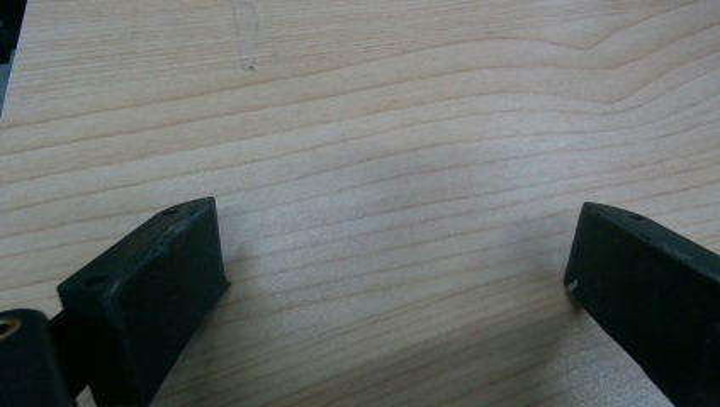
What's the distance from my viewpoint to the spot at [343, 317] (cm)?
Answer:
9.5 cm
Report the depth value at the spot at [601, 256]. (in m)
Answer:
0.078 m
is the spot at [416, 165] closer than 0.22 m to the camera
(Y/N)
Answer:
Y
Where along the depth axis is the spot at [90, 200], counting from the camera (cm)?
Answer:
10.8 cm
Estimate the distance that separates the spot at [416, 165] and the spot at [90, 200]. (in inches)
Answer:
3.9 in
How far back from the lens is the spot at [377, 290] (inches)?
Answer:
3.9 in
